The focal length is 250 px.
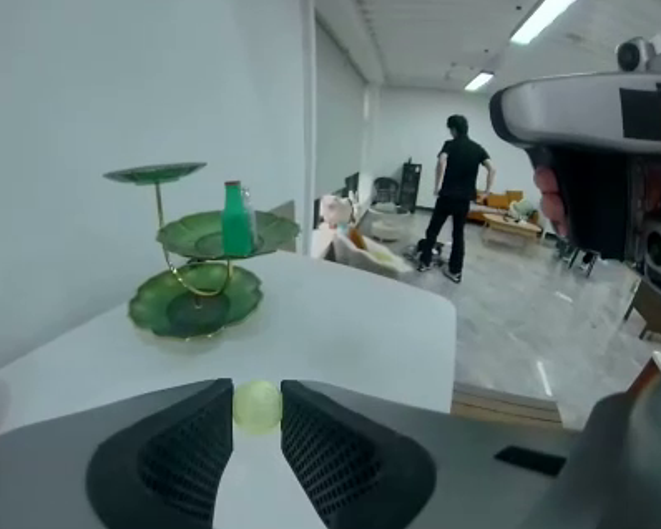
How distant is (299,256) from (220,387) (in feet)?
2.020

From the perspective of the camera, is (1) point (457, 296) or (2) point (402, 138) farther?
(2) point (402, 138)

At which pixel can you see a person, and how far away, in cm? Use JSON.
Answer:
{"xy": [454, 196], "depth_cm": 280.3}

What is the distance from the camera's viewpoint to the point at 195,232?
13.77 inches

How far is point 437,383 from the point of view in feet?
1.190

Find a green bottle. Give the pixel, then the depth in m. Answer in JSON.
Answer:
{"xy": [238, 219], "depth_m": 0.285}

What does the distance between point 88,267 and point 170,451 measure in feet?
2.057

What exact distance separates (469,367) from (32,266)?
2.331 meters

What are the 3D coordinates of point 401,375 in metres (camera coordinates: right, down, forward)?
(0.110, 0.164, 0.370)

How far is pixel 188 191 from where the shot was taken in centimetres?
69.8

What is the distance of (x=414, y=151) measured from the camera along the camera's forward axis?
214.86 inches

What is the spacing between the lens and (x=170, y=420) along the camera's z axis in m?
0.061

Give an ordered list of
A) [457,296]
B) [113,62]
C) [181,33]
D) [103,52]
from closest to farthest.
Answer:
[103,52] < [113,62] < [181,33] < [457,296]

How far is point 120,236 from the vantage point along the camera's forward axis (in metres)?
0.486

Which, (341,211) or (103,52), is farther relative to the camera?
(341,211)

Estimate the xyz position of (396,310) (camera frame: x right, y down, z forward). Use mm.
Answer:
(133, 93, 518)

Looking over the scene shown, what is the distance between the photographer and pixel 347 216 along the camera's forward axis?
10.754 feet

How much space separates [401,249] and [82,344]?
370.2 centimetres

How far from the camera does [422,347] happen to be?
42.9cm

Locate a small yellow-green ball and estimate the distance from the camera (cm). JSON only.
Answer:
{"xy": [256, 408], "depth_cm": 10.4}
